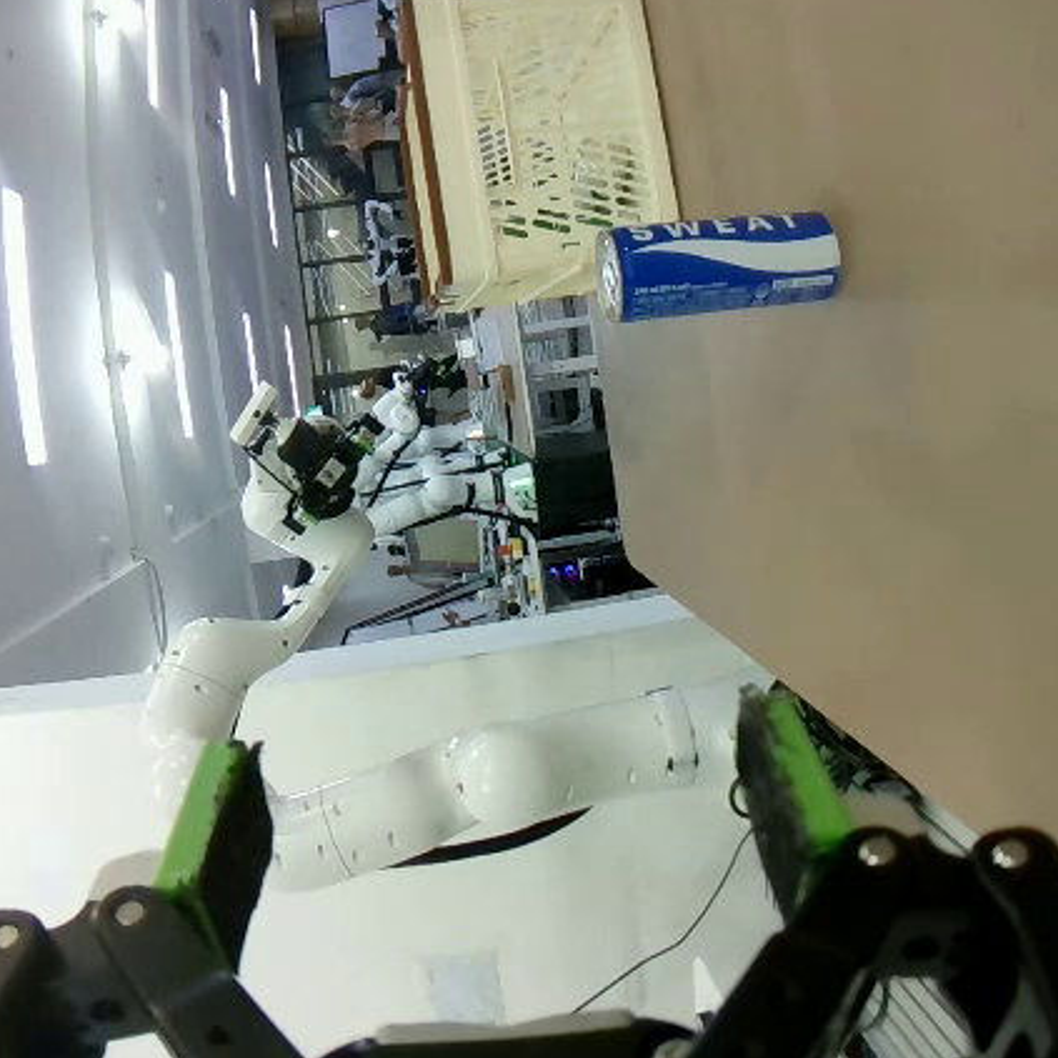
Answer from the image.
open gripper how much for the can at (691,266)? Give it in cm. 4.8 centimetres
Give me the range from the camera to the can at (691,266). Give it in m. 0.457 metres
